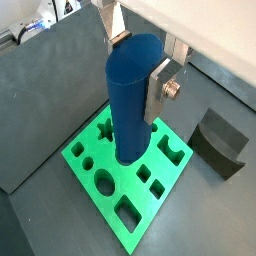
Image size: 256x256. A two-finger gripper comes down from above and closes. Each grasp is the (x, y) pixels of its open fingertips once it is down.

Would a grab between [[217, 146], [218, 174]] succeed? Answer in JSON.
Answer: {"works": true}

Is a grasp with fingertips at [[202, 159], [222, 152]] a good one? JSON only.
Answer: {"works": true}

